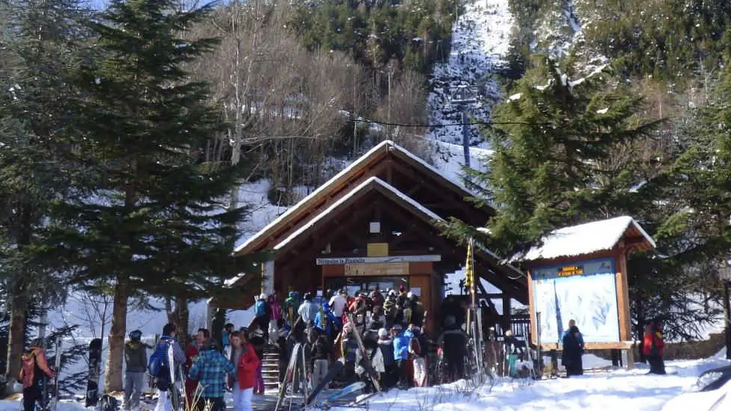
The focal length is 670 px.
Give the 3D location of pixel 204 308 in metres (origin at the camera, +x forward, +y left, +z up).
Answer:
(30.66, 7.18, -4.60)

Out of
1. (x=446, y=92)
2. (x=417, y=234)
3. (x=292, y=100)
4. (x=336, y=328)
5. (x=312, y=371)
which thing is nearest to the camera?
(x=312, y=371)

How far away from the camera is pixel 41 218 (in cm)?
1734

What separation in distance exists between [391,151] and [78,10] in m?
9.40

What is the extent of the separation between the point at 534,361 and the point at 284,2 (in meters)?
29.0

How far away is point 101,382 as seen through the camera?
20.1 meters

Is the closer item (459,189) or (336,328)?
(336,328)

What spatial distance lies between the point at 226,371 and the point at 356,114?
40.6 m

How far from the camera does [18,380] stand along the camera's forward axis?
630 inches

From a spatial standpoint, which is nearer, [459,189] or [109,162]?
[109,162]

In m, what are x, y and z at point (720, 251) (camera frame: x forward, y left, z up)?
(18.00, -9.78, -1.26)

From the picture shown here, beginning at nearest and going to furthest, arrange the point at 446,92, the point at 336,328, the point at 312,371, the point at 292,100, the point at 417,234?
1. the point at 312,371
2. the point at 336,328
3. the point at 417,234
4. the point at 292,100
5. the point at 446,92

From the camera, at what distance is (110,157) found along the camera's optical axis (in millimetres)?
15619

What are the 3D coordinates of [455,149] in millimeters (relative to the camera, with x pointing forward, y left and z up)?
(51765, -6989, 4334)

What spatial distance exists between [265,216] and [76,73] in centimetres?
2374

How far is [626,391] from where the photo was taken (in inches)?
408

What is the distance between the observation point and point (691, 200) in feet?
66.6

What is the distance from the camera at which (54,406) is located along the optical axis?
12489mm

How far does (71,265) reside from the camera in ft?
47.1

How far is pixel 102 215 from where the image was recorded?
46.4 feet

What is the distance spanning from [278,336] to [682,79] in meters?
61.5

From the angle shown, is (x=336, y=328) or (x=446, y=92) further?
(x=446, y=92)

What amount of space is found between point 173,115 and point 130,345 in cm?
588
